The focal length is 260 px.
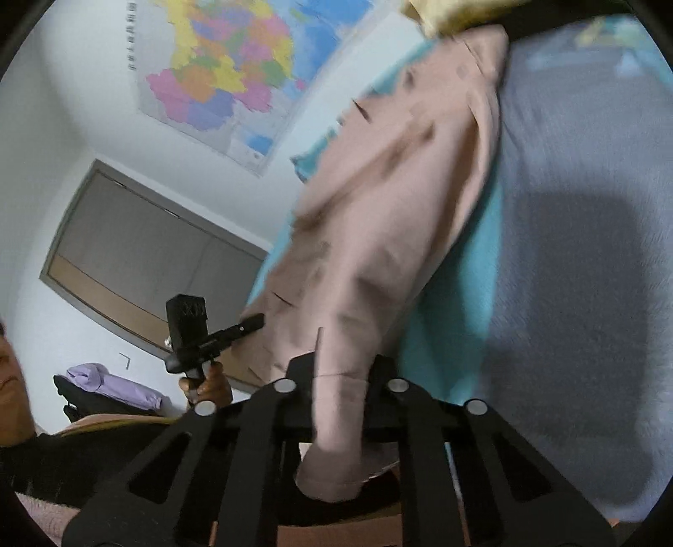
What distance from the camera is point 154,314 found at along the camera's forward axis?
1.322 metres

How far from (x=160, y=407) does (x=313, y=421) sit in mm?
1877

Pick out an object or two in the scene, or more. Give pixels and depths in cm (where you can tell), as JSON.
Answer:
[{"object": "jacket", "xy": [390, 219]}, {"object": "map", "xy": [227, 71], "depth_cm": 47.9}, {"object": "bedspread", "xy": [567, 210]}, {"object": "grey wardrobe", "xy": [147, 261], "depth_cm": 132.8}]

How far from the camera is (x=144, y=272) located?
4.311ft

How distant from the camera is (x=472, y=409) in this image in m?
0.066

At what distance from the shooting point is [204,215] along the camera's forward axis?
59.67 inches

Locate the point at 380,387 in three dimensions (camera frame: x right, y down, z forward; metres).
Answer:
(0.015, 0.042, 0.085)

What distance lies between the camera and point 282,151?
0.765 meters

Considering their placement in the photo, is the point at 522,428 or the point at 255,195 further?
the point at 255,195

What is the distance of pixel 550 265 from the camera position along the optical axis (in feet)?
0.312

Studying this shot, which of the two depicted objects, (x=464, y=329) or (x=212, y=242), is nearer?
(x=464, y=329)

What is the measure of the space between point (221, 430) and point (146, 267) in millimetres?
1722

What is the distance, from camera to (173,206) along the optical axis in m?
1.421

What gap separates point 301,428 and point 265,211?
1293mm

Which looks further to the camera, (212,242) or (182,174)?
(212,242)

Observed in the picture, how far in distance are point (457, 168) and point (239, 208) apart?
1.378m

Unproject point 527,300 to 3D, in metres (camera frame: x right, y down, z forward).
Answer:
(0.095, 0.015, 0.103)

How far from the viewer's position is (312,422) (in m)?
0.070
